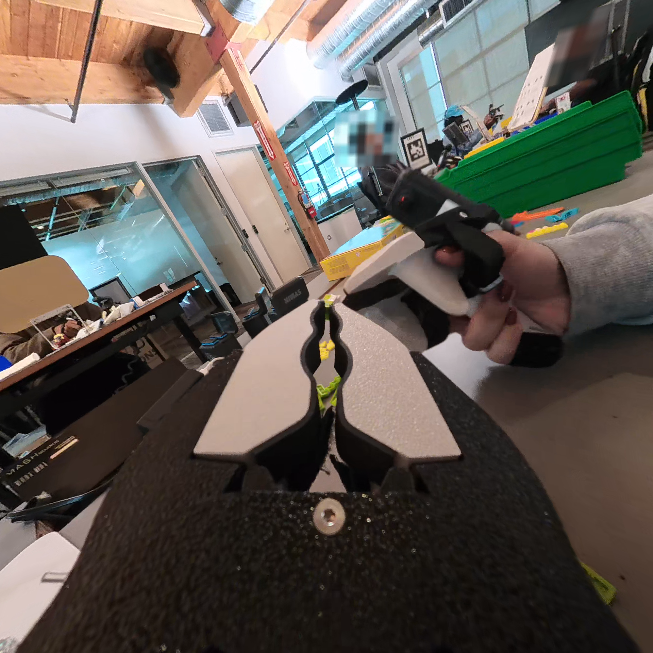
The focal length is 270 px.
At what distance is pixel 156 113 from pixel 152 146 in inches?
19.17

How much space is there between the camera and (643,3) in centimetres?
305.9

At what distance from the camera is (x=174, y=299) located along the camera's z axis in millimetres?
1638

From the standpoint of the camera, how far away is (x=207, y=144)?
422.5 centimetres

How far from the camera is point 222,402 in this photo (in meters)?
0.075

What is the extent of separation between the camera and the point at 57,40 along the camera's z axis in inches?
108.08

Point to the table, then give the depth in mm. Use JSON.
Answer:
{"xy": [551, 406], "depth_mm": 177}

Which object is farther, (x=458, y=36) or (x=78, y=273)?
(x=458, y=36)

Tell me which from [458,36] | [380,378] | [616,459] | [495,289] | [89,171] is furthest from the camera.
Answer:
[458,36]

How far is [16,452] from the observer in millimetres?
2554

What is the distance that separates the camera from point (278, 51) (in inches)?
158.44

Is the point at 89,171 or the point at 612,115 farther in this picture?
the point at 89,171

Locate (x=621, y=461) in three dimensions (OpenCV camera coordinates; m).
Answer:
(0.147, 0.067, 0.137)

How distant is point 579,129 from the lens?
17.33 inches

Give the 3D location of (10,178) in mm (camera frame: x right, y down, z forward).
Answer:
(-3063, -1437, 2652)

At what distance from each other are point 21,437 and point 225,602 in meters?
4.261

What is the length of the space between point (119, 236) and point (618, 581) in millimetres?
4329

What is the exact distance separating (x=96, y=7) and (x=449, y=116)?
3291 millimetres
